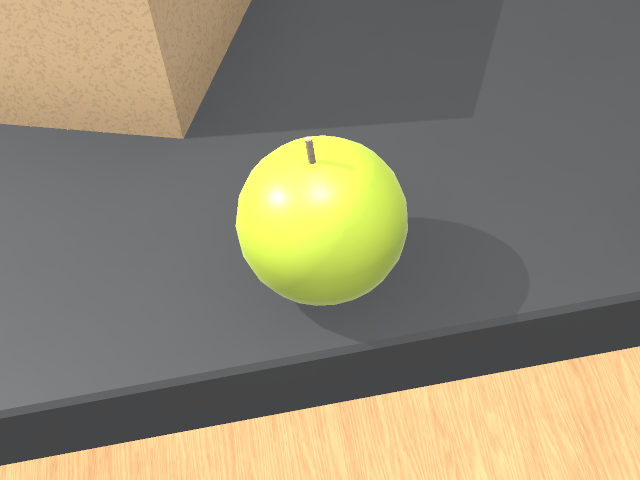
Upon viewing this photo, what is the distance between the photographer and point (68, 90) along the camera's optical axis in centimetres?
52.1

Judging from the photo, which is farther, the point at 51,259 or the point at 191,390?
the point at 51,259

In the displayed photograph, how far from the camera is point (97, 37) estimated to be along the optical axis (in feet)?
1.62

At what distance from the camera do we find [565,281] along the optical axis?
17.45 inches

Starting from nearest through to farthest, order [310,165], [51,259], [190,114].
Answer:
1. [310,165]
2. [51,259]
3. [190,114]

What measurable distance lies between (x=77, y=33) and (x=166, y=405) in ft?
0.51

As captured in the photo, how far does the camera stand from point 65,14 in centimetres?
49.1

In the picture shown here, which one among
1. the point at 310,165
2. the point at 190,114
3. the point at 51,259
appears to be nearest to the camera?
the point at 310,165

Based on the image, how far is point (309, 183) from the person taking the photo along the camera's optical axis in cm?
41.4

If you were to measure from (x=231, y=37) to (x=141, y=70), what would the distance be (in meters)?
0.08

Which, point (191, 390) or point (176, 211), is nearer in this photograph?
point (191, 390)

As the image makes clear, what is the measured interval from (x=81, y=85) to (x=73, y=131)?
27 mm

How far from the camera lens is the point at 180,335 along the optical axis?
44.7cm

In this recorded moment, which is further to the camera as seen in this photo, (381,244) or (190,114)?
(190,114)

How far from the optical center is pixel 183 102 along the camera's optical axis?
0.52 m

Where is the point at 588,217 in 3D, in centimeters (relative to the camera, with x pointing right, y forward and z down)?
(10.0, 46.4, -0.8)

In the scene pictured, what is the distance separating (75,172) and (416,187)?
14.2cm

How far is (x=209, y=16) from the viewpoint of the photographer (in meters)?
0.54

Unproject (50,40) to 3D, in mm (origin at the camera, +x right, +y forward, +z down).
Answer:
(-108, 503, -80)

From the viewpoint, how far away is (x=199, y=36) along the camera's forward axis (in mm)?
530

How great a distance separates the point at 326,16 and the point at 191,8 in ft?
0.26

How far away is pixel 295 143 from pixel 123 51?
104mm

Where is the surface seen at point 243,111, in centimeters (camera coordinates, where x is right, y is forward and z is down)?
(-3.3, 53.2, -5.5)
